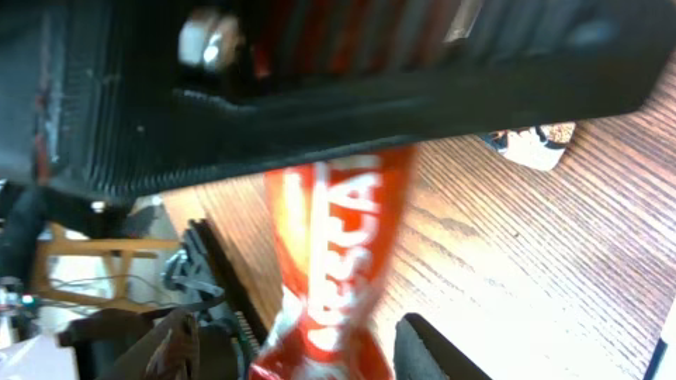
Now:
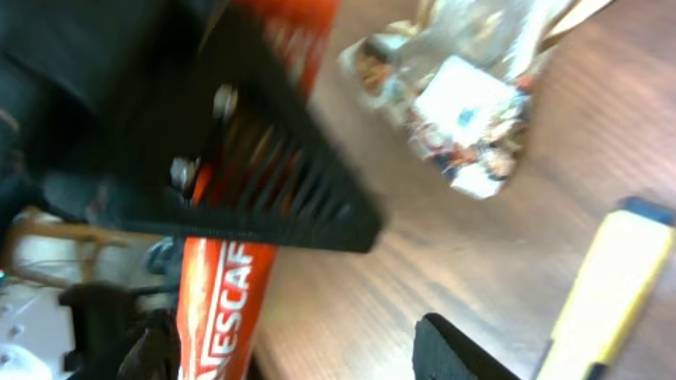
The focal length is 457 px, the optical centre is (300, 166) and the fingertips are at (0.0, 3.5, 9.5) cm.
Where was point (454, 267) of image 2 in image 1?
[513, 258]
